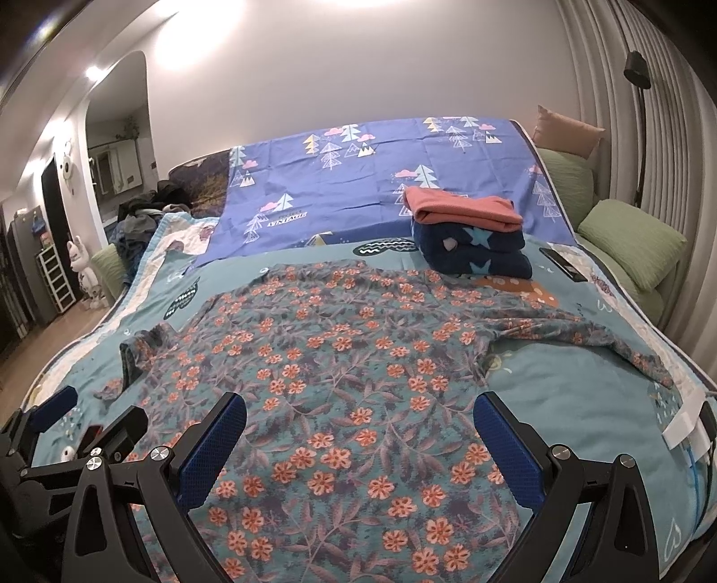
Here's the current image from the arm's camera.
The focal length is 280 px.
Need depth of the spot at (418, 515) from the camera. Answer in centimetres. 15.1 cm
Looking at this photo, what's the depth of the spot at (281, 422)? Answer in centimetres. 22.5 cm
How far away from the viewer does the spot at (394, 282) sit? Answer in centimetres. 40.5 cm
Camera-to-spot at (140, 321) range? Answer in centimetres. 67.3 cm
